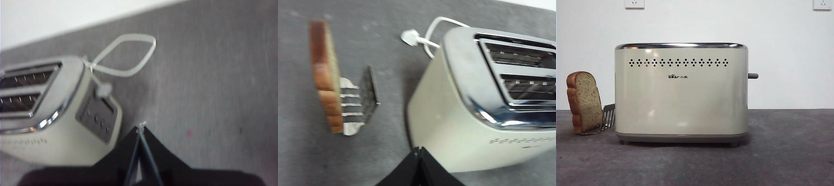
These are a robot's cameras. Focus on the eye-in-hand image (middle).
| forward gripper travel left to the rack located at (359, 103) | 24.1 centimetres |
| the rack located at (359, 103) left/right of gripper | left |
